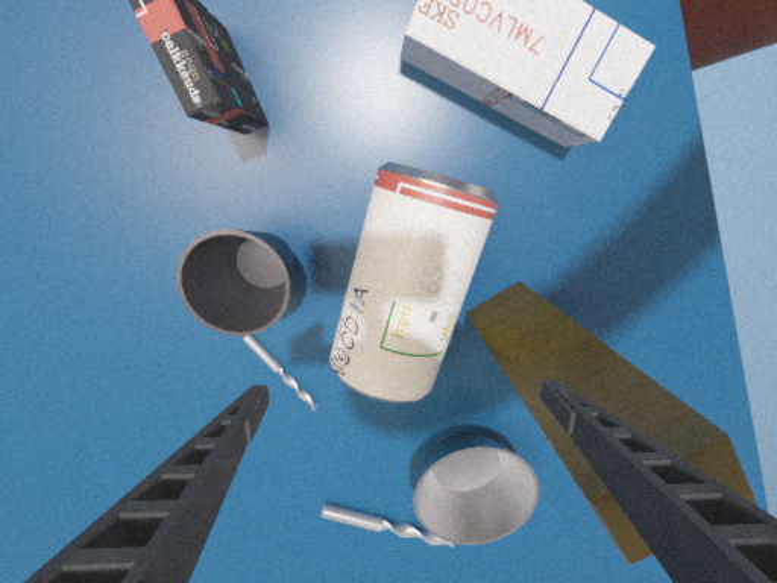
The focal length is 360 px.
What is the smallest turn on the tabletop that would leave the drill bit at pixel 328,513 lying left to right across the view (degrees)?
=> approx. 21 degrees
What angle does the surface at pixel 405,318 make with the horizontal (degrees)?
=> approx. 2 degrees
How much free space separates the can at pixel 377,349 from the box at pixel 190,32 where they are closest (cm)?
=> approx. 6.8 cm
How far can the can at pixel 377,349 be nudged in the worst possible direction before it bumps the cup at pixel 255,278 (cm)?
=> approx. 3.0 cm
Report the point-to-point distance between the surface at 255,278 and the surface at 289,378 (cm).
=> approx. 7.6 cm
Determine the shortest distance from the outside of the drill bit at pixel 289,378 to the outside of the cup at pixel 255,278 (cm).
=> approx. 3.2 cm
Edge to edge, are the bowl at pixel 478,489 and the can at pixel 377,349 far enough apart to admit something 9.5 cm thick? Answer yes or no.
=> no
